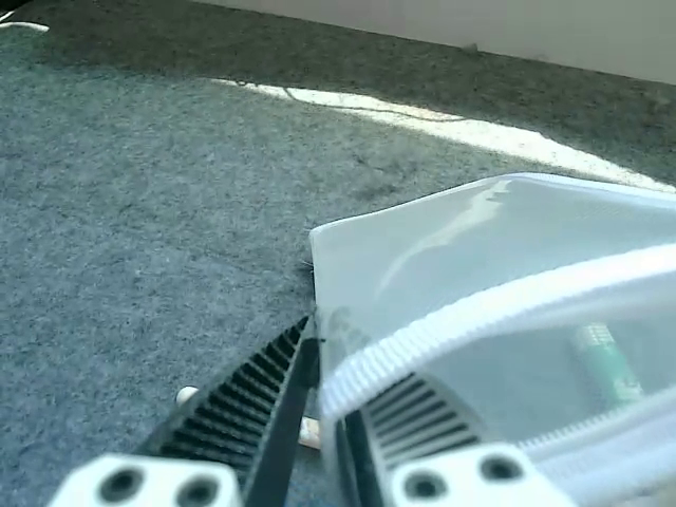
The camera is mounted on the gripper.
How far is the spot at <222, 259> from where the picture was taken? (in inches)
Around 12.1 inches

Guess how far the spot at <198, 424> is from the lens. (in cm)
Around 8.9 centimeters

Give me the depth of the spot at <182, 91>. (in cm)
Around 41.8 centimeters

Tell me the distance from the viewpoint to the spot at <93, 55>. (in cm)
Around 45.1 centimeters

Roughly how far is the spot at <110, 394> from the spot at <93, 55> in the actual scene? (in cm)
Around 34.5 centimeters

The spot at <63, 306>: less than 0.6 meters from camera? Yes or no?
Yes

